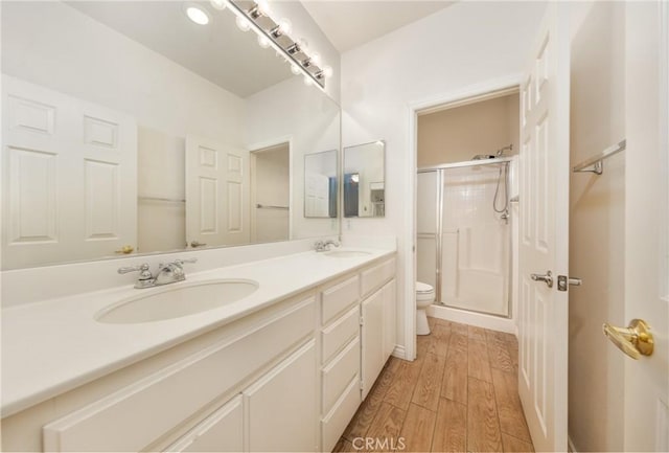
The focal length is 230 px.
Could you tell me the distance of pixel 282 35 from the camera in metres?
1.42

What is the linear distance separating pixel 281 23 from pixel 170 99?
0.87m

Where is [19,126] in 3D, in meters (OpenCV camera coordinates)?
(-0.89, -0.28, 0.65)

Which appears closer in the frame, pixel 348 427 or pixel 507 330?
pixel 348 427

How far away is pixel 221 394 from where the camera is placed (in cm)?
56

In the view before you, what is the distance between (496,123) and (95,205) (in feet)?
11.0

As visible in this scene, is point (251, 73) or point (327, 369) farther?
point (251, 73)

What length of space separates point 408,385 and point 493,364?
0.72 meters

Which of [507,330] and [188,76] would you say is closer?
[188,76]

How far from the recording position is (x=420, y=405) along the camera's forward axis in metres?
1.33

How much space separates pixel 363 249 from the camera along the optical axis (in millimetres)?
1828

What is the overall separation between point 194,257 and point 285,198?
699mm

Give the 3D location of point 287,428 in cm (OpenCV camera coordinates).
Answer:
(-15, 66, 75)

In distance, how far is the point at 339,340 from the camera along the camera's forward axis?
1.03m

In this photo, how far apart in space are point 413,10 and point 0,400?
245 cm

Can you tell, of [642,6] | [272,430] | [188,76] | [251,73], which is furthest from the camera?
[251,73]

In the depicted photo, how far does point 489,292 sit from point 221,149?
2.83 metres

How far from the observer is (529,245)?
1.13m

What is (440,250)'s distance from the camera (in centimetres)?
277

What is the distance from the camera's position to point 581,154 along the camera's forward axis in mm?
1012

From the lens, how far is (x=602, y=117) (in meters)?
0.89

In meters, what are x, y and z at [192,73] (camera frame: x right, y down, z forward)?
(-0.65, -0.71, 1.07)

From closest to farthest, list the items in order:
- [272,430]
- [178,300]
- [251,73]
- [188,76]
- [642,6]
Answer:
[642,6]
[272,430]
[178,300]
[188,76]
[251,73]
